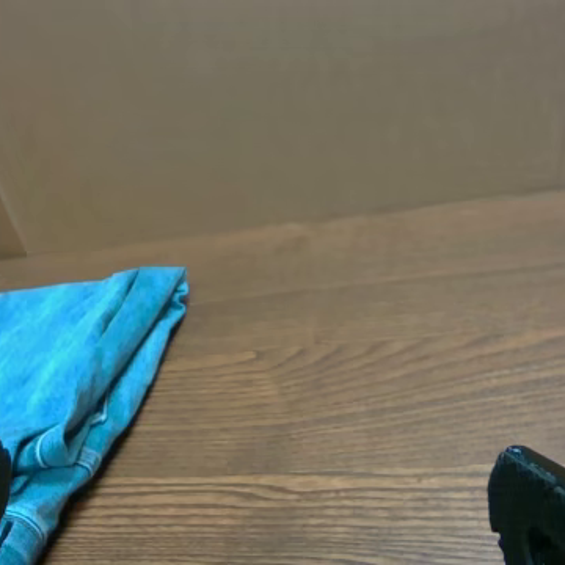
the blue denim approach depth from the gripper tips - 23.7 cm
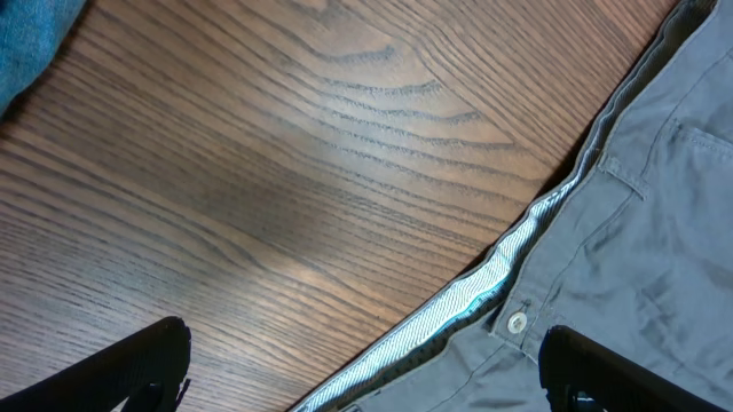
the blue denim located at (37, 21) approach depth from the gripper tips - 7.5 cm
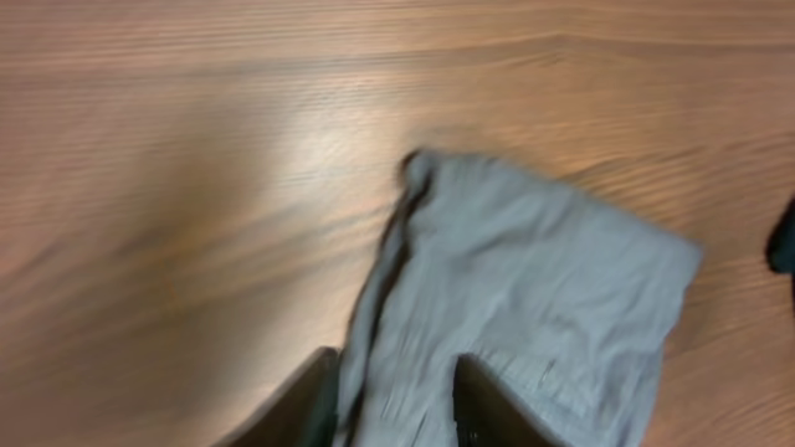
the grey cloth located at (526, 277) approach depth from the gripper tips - 16.6 cm
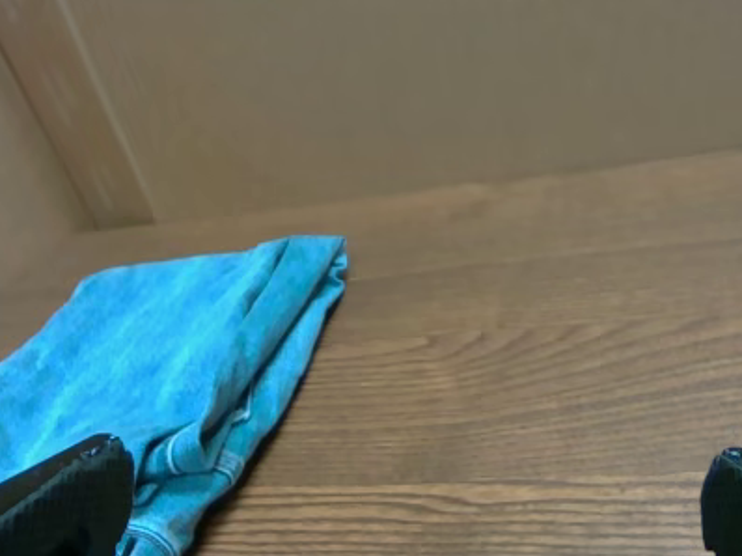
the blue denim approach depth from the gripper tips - 23.8 cm
